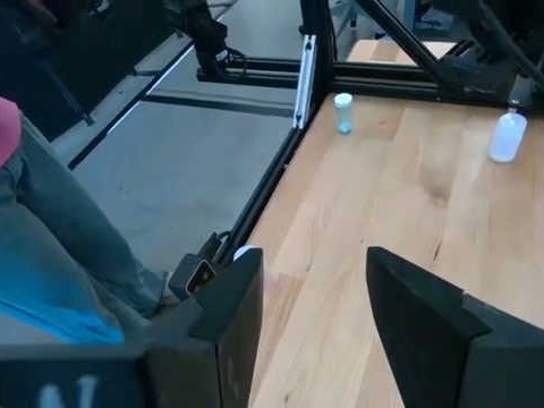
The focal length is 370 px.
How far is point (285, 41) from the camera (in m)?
2.686
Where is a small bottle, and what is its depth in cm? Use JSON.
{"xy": [345, 100], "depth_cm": 55.7}
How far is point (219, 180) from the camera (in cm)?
184.0
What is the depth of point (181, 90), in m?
2.516
